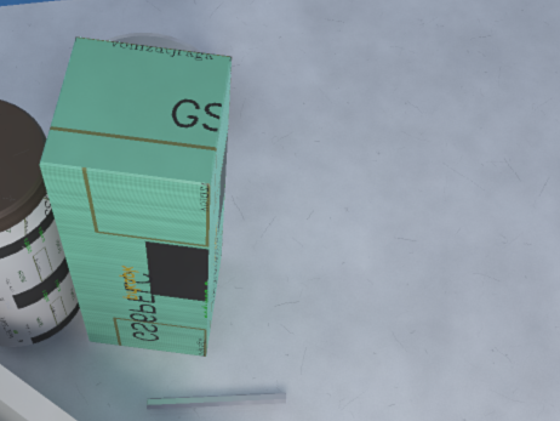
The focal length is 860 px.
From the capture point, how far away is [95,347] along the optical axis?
0.498m

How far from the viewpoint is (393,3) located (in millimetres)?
665

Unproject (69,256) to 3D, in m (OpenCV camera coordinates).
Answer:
(-0.102, 0.022, 0.409)

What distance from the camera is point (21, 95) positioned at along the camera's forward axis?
0.590 meters

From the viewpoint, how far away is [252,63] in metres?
0.622

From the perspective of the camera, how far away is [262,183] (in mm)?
569

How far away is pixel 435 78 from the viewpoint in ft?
2.063

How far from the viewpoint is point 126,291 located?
0.436 m

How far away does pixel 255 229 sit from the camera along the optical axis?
0.550 meters

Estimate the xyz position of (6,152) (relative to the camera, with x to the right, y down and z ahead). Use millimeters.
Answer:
(-128, -27, 399)
